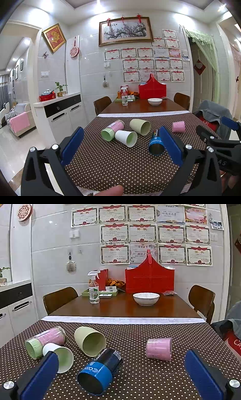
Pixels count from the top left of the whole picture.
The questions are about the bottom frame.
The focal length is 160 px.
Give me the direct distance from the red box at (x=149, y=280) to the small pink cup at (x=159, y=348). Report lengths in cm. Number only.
94.8
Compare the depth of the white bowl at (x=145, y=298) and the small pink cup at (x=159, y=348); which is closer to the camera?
small pink cup
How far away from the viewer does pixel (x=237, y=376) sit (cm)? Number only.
29.2
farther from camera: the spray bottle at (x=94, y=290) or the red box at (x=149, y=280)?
red box
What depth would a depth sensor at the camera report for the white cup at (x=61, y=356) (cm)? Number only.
39.1
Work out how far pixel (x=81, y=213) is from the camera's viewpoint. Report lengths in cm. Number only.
139.2
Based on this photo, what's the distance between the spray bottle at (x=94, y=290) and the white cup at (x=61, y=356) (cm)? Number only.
68.6
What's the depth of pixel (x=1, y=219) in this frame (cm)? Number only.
128.0
